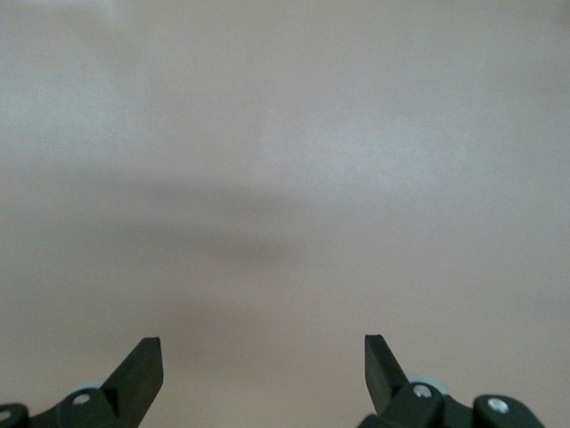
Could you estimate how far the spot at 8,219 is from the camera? 0.640m
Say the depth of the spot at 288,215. 0.599m
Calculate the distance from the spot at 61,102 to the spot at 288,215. 0.450m
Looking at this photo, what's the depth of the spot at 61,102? 0.606m
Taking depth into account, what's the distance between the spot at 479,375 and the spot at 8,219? 0.909m
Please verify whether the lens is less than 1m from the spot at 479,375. Yep
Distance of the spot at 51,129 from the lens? 0.613m
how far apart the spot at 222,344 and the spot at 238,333 0.039m
